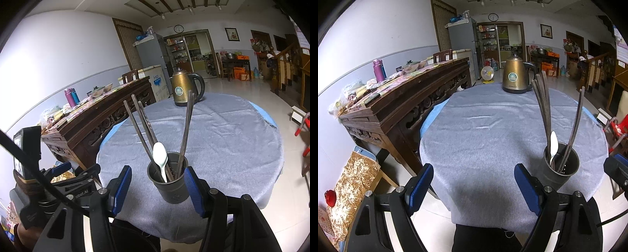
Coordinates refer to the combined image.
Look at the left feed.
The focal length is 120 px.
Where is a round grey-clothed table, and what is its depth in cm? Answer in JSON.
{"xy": [233, 135], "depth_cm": 35.8}
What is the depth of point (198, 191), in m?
0.09
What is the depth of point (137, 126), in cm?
22.0
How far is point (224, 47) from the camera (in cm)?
289.9
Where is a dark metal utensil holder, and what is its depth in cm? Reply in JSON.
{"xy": [170, 186], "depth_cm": 19.4}
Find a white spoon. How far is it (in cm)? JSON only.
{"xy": [160, 155], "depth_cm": 23.3}
